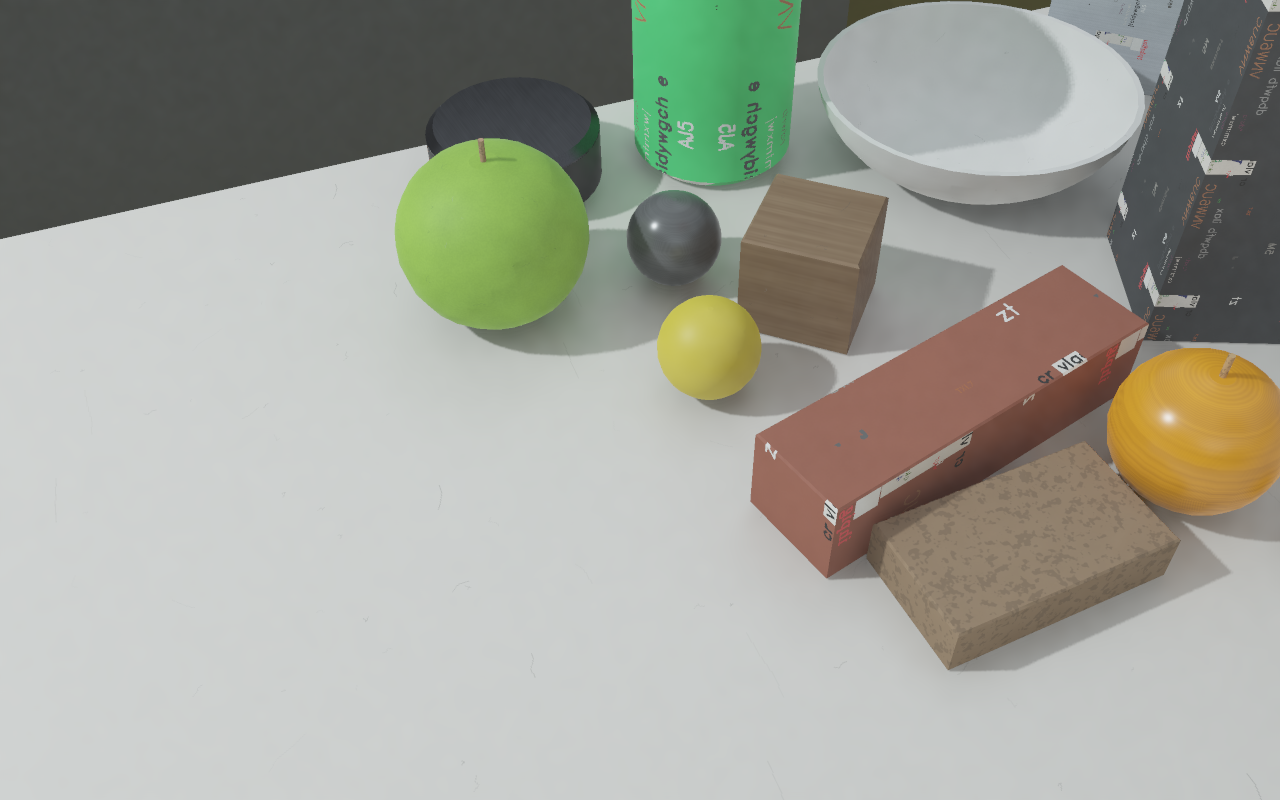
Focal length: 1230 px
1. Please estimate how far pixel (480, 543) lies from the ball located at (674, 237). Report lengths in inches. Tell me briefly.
approx 6.3 inches
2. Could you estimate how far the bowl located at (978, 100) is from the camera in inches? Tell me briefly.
25.7 inches, roughly.
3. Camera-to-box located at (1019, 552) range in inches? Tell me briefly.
16.9 inches, roughly.
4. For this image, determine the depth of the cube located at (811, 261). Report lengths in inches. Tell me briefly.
It's roughly 19.7 inches from the lens.
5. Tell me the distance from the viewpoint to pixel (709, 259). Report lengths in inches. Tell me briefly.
Pixel (709, 259) sits about 21.3 inches away.
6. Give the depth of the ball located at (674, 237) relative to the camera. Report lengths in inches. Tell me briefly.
The camera is 20.9 inches from the ball located at (674, 237).
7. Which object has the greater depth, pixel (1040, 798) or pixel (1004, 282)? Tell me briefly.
I'd go with pixel (1004, 282).
